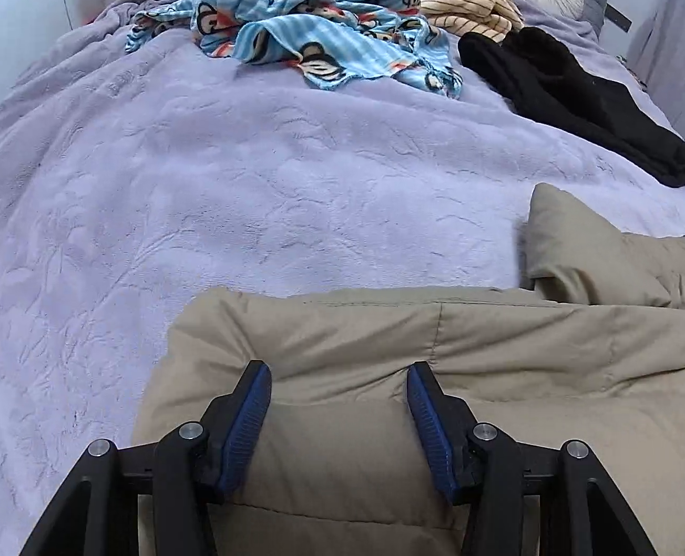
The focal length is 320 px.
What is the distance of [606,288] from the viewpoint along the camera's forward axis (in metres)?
0.126

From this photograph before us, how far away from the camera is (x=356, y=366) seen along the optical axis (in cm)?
12.0

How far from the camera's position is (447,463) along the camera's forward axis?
0.213 feet

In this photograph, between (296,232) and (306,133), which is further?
(306,133)

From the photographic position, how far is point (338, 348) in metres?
0.118

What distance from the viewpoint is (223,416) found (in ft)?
0.257

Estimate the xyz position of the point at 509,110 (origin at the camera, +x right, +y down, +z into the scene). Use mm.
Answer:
(187, -188, 295)

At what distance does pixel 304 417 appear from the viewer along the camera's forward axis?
0.353 feet

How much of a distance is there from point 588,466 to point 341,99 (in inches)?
10.06

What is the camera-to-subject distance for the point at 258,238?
16.6cm

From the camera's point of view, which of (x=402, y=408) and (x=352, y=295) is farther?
(x=352, y=295)

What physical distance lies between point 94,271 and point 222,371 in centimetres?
11.3

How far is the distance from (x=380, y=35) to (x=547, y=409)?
42.3cm

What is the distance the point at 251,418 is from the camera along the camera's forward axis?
0.086m

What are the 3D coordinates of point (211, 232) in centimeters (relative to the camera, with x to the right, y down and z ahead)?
(-7.2, -2.5, 16.7)

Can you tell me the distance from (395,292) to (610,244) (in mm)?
126

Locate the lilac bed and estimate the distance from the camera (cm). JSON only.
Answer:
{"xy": [177, 189], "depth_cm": 18.3}
